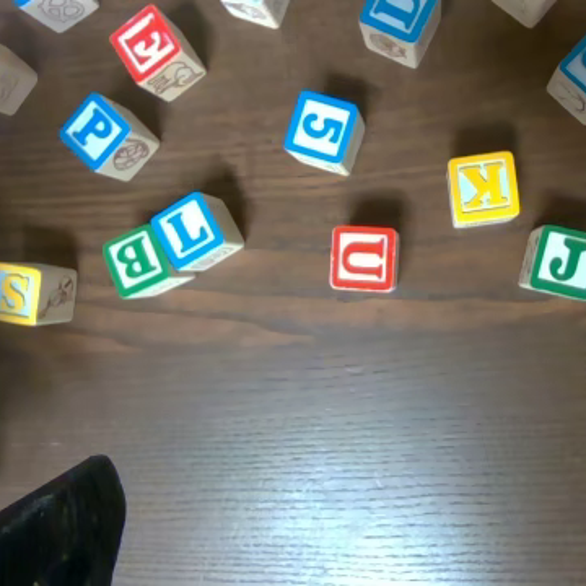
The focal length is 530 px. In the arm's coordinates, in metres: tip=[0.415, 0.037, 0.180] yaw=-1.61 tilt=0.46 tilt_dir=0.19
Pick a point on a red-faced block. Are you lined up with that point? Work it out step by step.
Red-faced block: at (363, 271)
Where the gripper would land: (412, 364)
Error right in the image ≈ -0.022 m
Error up in the image ≈ 0.047 m
Image right, in the arm's axes = (cos(yaw), sin(yaw)) = (cos(-1.61), sin(-1.61)) = (-0.039, -0.999)
Image up, in the arm's axes = (-sin(yaw), cos(yaw)) = (0.999, -0.039)
Move = error right * image right + error up * image up = -0.022 * (-0.039, -0.999) + 0.047 * (0.999, -0.039) = (0.048, 0.020) m
New position = tip + move = (0.415, 0.037) + (0.048, 0.020) = (0.463, 0.057) m
Distance to move = sqrt(0.048^2 + 0.020^2) = 0.052 m
Lined up (within 0.02 m)? 0.052 >= 0.02, so no
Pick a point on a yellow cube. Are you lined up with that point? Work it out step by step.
Yellow cube: at (482, 173)
Where the gripper would land: (412, 364)
Error right in the image ≈ 0.034 m
Error up in the image ≈ 0.092 m
Image right, in the arm's axes = (cos(yaw), sin(yaw)) = (cos(-1.61), sin(-1.61)) = (-0.039, -0.999)
Image up, in the arm's axes = (-sin(yaw), cos(yaw)) = (0.999, -0.039)
Move = error right * image right + error up * image up = 0.034 * (-0.039, -0.999) + 0.092 * (0.999, -0.039) = (0.091, -0.038) m
New position = tip + move = (0.415, 0.037) + (0.091, -0.038) = (0.506, -0.001) m
Distance to move = sqrt(0.091^2 + (-0.038)^2) = 0.099 m
Lined up (within 0.02 m)? 0.099 >= 0.02, so no
